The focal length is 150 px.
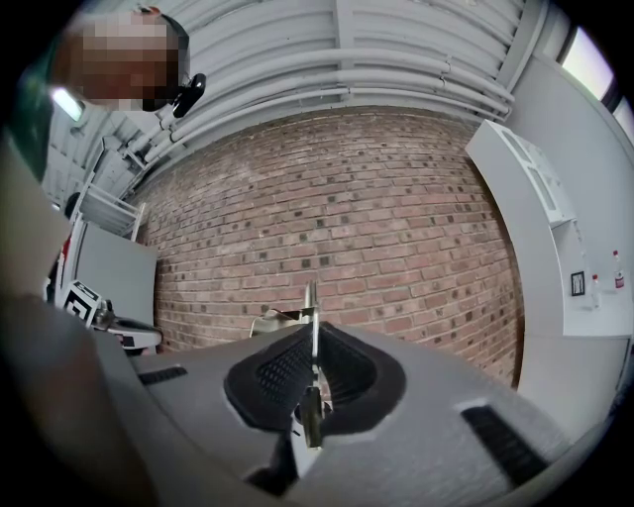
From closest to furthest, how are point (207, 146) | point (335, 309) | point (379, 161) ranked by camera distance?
point (335, 309), point (379, 161), point (207, 146)

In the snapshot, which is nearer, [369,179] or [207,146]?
[369,179]

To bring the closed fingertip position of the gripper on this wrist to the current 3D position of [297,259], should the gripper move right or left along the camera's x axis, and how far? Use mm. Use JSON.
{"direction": "left", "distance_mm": 80}

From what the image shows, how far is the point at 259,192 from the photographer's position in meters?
0.771

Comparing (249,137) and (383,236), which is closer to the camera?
(383,236)

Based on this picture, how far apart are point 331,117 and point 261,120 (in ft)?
1.985

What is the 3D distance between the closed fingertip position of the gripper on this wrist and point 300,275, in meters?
0.519

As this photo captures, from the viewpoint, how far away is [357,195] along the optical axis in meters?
0.685

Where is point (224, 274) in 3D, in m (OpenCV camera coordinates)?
(-0.464, 0.121, 0.667)

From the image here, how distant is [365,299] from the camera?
1.837 ft

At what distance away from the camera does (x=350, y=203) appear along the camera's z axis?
0.677 meters

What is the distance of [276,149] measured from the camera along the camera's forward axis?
2.820 feet

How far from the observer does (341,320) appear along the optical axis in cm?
55.1

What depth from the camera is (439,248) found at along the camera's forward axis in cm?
56.6

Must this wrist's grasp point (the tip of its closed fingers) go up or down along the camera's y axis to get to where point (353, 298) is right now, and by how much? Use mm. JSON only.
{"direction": "down", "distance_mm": 138}

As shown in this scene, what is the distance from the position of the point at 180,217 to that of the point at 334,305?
3.840 ft

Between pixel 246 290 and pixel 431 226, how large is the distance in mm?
908

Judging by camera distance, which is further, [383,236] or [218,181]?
[218,181]

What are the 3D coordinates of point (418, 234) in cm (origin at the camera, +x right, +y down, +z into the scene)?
(45.2, -7.3, 59.6)

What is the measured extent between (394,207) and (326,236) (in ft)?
1.158

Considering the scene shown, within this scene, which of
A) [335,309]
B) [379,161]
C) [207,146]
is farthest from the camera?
[207,146]

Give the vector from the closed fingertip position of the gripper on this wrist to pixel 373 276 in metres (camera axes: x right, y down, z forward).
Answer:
(0.234, 0.053, 0.471)

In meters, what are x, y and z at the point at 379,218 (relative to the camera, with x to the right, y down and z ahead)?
(0.280, -0.145, 0.639)

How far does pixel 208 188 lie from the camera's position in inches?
33.77

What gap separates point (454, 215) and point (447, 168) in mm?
336

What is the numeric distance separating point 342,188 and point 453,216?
588 millimetres

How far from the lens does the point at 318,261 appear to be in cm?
62.5
